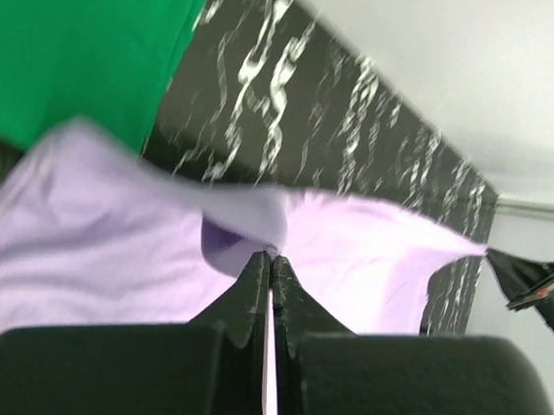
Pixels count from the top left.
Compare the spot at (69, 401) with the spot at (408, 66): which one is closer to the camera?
the spot at (69, 401)

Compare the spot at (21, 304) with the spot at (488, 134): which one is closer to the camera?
the spot at (21, 304)

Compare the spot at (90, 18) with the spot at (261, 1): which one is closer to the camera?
the spot at (90, 18)

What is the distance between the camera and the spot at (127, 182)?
288mm

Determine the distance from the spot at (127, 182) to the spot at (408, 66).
355mm

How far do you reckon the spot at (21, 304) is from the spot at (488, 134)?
625mm

